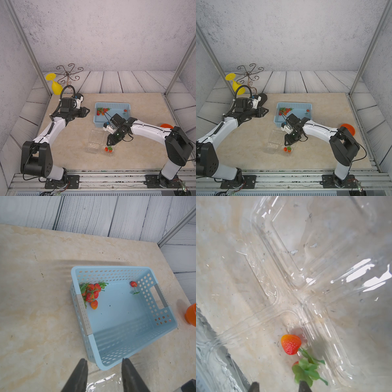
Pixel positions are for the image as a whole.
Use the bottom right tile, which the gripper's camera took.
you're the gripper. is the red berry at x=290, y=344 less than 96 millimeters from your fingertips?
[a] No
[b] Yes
b

